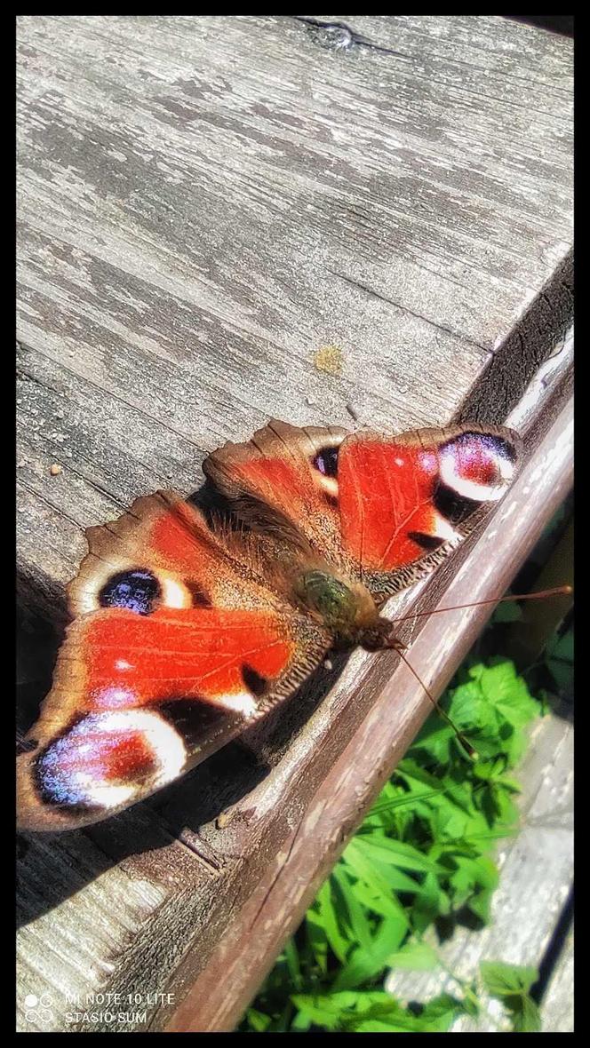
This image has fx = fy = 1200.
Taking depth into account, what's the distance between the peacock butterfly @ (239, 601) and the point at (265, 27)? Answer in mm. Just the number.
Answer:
74
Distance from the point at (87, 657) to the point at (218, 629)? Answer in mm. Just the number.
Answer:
14
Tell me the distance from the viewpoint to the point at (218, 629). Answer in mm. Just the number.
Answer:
109
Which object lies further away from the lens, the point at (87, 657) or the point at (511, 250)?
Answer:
point at (511, 250)
